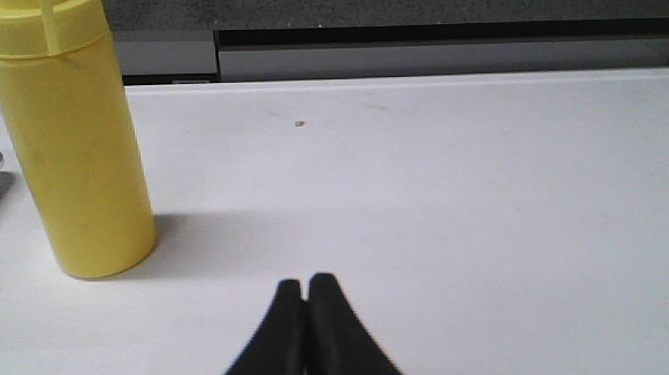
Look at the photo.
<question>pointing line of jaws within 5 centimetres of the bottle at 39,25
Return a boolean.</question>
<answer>False</answer>
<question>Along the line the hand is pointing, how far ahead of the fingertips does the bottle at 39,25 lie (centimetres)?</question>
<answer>16.5</answer>
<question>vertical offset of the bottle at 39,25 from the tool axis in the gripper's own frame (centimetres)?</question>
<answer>up: 3.9</answer>
